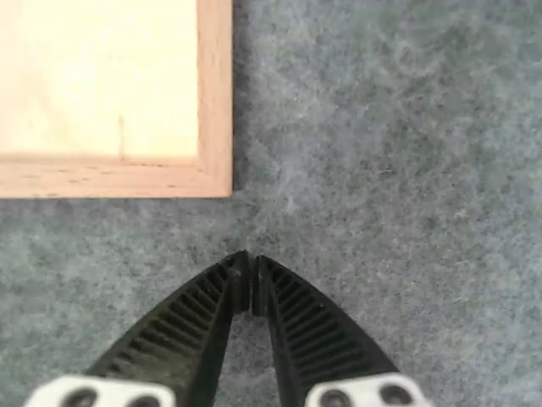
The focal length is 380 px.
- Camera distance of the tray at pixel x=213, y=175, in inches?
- Approx. 4.4 in
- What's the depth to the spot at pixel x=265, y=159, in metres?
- Approx. 0.117 m
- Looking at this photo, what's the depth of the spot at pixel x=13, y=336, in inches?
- Approx. 4.5 in
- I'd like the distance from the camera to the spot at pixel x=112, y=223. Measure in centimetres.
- Approx. 11.3 cm
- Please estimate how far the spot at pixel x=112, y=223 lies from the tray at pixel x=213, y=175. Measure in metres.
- Approx. 0.033 m
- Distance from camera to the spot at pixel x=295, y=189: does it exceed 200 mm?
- No
